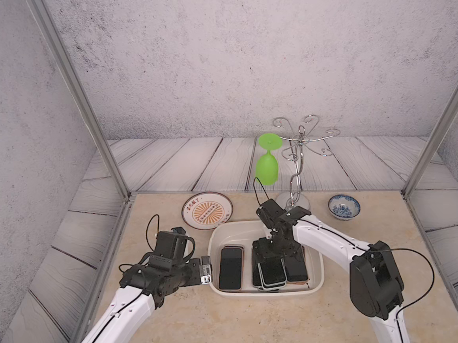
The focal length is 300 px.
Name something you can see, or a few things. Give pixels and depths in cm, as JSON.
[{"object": "orange patterned round plate", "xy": [205, 210], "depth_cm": 117.6}, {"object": "metal glass rack stand", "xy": [291, 197], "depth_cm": 116.0}, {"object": "blue white porcelain bowl", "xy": [343, 207], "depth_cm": 116.8}, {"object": "green plastic wine glass", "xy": [266, 173], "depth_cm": 99.7}]
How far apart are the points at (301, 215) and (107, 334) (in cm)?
46.8
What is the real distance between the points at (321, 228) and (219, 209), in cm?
59.0
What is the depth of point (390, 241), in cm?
107.4
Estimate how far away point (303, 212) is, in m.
0.730
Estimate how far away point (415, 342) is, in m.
0.848
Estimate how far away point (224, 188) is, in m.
1.264
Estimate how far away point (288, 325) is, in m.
0.884
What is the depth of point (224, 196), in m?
1.200
